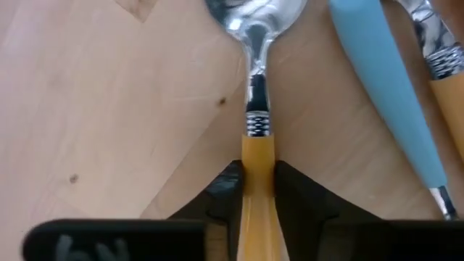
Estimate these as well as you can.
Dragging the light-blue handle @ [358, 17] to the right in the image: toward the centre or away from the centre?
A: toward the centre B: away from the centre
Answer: B
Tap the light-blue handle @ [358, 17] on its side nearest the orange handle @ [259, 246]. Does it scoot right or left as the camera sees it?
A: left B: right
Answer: B
